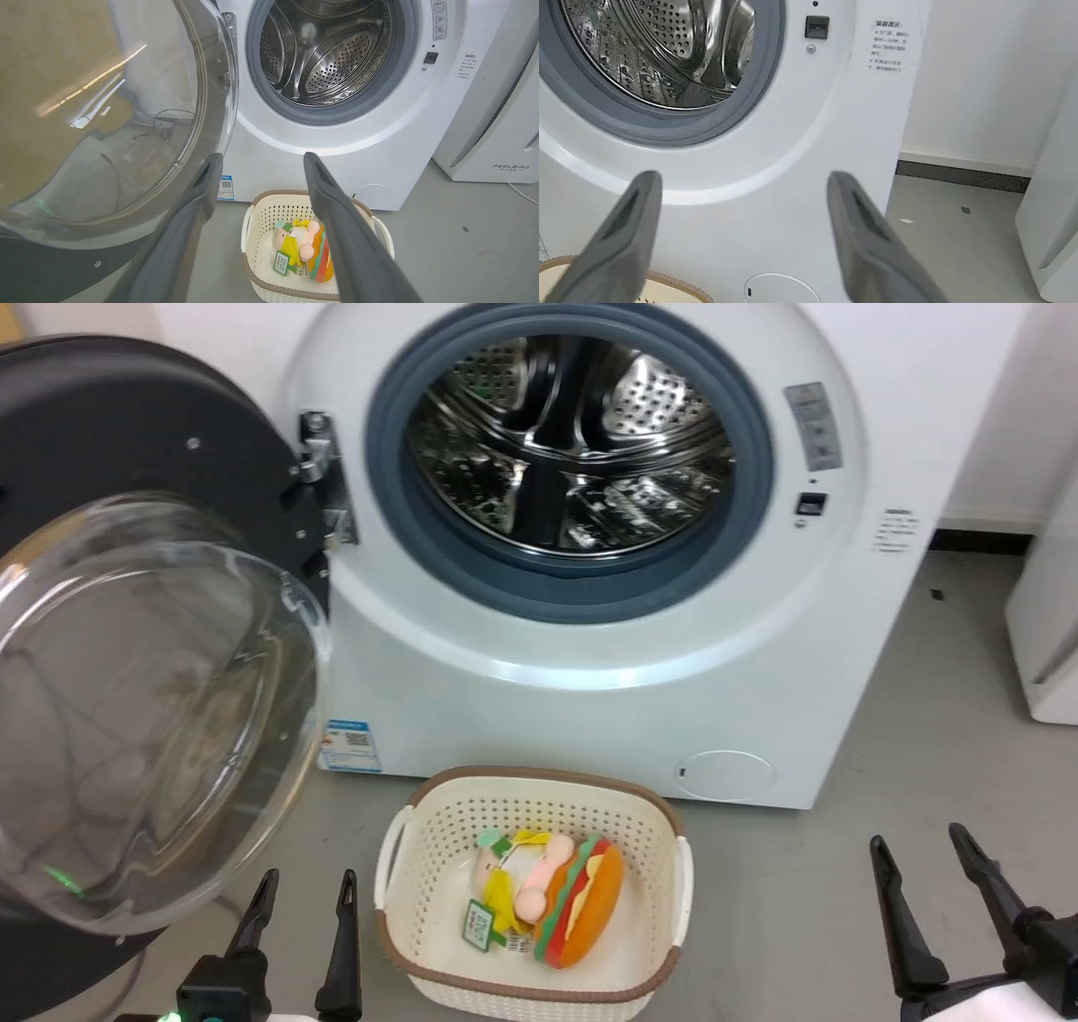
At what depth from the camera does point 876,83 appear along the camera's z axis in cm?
41.8

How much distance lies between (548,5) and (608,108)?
0.15 metres

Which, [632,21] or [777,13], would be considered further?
[632,21]

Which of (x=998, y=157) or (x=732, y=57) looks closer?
(x=732, y=57)

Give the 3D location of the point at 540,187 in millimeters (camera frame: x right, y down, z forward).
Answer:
(-404, 53, 577)

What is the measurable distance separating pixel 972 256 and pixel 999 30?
0.43 m

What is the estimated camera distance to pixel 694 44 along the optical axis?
84.8 cm

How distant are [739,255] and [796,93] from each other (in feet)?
0.82

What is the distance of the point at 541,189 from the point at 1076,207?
811 mm

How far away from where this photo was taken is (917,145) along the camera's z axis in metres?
1.02

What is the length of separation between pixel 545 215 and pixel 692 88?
1.277 feet

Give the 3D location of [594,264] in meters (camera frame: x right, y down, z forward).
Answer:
(-0.042, 0.022, 0.077)

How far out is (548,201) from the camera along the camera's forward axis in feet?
1.93

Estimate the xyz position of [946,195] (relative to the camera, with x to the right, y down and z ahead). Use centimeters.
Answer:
(30.8, 10.1, 102.3)

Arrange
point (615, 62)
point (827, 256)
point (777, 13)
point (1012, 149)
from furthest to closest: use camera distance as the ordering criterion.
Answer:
point (1012, 149) → point (615, 62) → point (827, 256) → point (777, 13)

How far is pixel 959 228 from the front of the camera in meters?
0.93

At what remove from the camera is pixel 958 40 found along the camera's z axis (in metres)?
0.89

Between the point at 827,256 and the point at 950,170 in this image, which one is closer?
the point at 827,256

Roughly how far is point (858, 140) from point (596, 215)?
0.40m

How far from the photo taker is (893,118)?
43.6 cm

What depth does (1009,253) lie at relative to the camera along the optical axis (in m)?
0.88

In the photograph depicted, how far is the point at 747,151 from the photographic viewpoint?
1.658ft

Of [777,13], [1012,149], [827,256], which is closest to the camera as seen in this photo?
[777,13]
